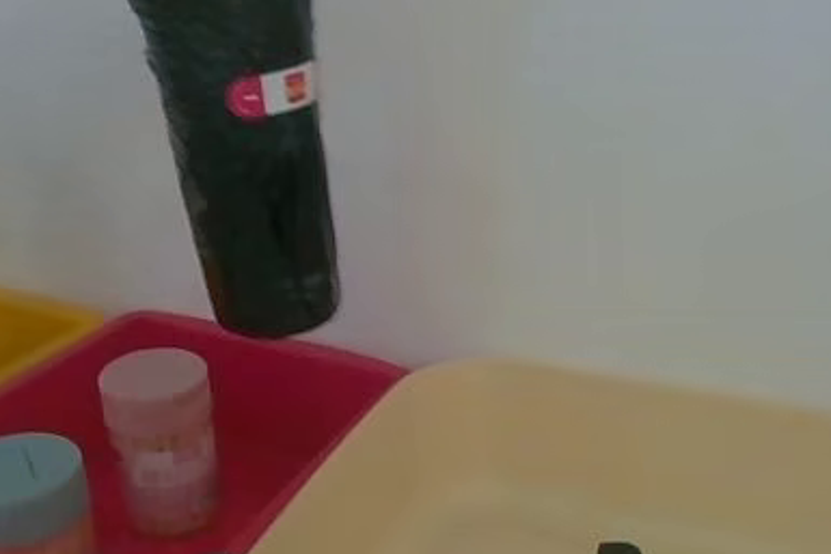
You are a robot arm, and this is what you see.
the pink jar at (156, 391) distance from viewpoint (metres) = 0.377
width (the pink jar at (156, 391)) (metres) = 0.044
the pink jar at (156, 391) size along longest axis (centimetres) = 8.9
